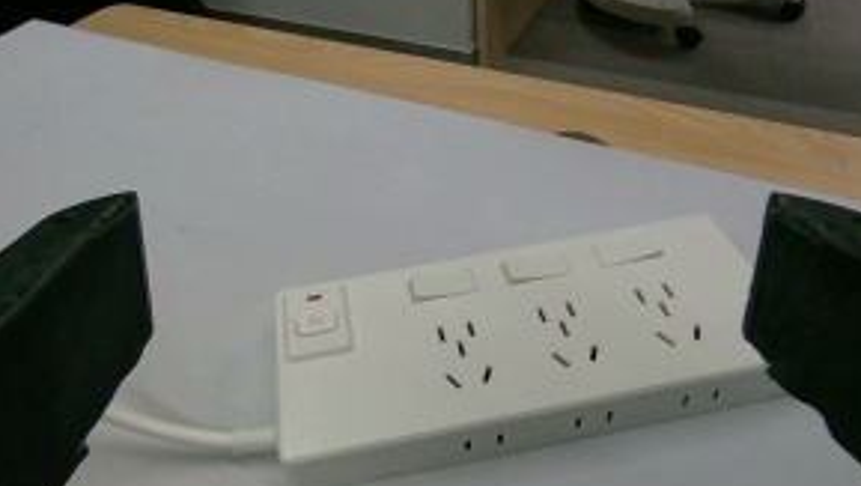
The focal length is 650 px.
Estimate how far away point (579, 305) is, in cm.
27.7
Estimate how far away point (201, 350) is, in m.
0.308
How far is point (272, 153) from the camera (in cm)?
43.3
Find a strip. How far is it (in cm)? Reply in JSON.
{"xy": [516, 344], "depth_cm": 26.5}
